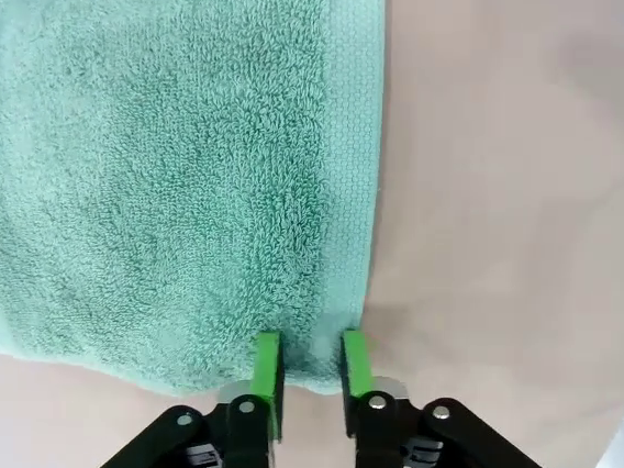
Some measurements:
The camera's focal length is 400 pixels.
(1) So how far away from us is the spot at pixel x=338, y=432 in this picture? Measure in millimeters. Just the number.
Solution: 171
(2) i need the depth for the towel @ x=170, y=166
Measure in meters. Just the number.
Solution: 0.135
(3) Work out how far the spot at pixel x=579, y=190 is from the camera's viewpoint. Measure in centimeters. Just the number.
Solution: 12.9
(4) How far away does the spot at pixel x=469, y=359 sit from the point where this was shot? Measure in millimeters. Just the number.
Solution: 155
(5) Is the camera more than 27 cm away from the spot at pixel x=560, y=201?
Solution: no
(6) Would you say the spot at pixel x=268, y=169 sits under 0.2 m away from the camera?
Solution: yes
